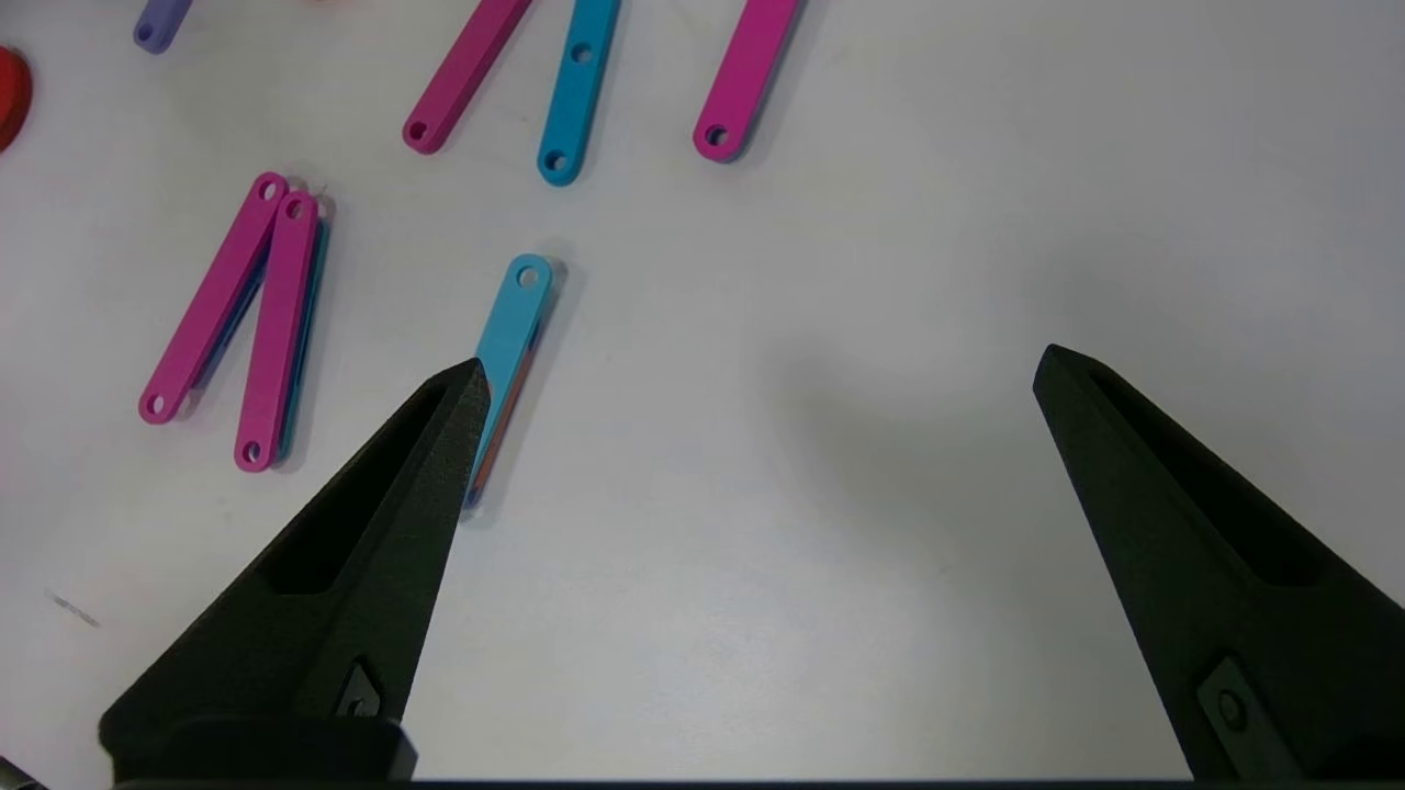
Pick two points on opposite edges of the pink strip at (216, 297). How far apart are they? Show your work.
Actual size: about 12.8 cm
Edge pixels: (150, 422), (280, 177)
Size in the image = sqrt((280 - 150)^2 + (422 - 177)^2) = 277 px
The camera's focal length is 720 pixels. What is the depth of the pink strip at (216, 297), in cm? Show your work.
Depth = focal length * actual size / size in the image = 720 * 12.8 / 277 = 33.3 cm
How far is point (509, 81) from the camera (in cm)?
32.5
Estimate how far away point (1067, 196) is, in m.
0.26
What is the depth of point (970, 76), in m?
0.28
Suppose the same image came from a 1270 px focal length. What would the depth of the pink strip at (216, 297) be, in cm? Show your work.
Depth = focal length * actual size / size in the image = 1270 * 12.8 / 277 = 58.7 cm
